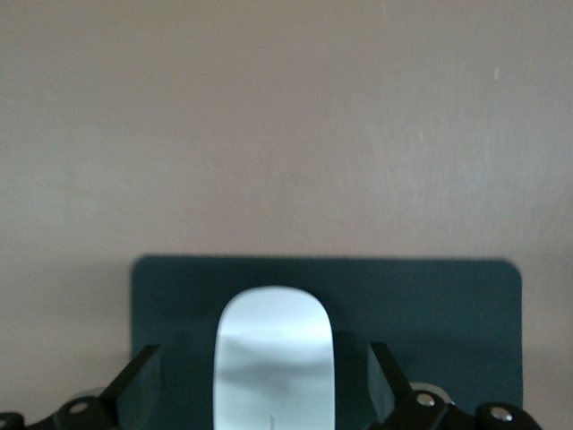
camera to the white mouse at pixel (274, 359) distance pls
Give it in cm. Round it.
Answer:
16 cm
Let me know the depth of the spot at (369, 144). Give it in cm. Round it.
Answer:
18 cm
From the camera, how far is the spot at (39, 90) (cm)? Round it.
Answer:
19 cm
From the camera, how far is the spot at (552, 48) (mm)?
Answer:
167 mm
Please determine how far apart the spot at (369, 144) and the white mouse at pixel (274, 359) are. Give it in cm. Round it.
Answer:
12 cm
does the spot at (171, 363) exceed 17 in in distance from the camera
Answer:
no
